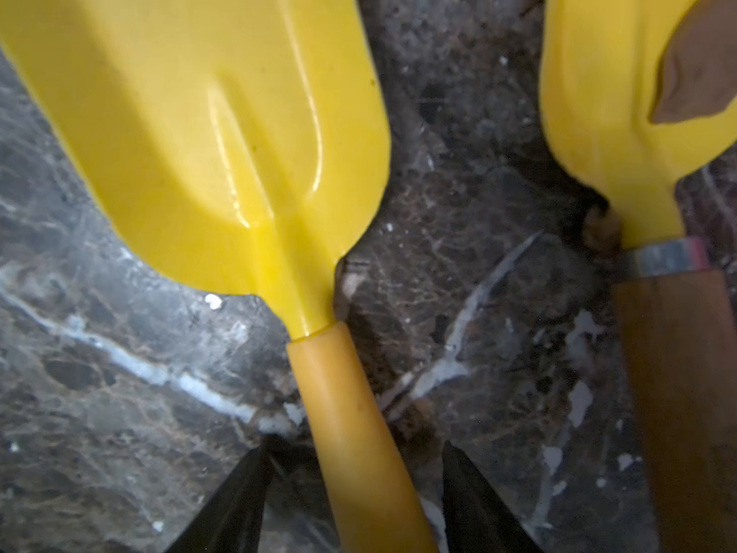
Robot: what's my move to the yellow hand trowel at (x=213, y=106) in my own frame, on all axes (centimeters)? 4 cm to the left, 9 cm up and 3 cm forward
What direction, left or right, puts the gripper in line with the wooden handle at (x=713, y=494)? right
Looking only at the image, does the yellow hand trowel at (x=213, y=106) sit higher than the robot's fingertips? yes
